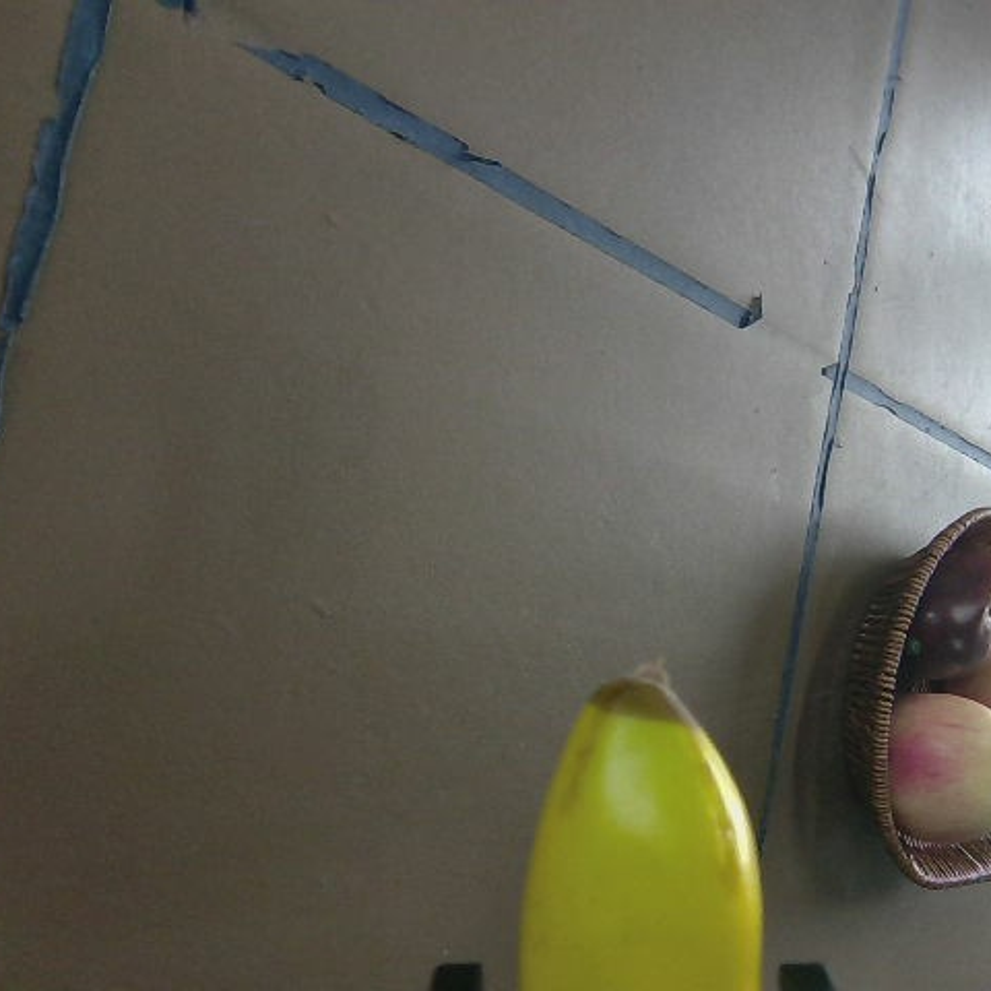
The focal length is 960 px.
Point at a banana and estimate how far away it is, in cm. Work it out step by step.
Position in the image: (643, 878)
Endpoints: (537, 829), (750, 829)
Apparent span = 750 - 537 = 213 px
Physical span ≈ 3.1 cm
Depth = focal length * physical span / apparent span = 960 * 3.1 / 213 = 14.0 cm
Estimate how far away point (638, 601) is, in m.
0.420
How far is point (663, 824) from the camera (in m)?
0.132
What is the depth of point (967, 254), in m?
0.622
